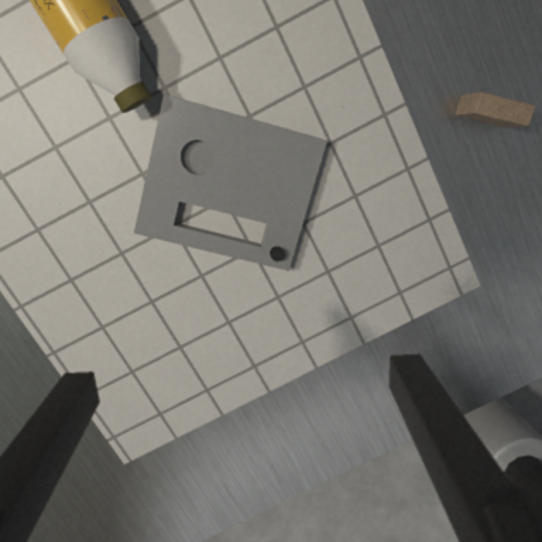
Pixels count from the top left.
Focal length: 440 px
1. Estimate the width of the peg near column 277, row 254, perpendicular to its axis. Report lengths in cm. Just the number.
1.4
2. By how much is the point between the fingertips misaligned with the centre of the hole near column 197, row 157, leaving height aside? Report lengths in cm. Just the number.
6.6
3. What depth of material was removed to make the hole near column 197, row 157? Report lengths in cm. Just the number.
0.9
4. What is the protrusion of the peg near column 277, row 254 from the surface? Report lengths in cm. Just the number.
0.8
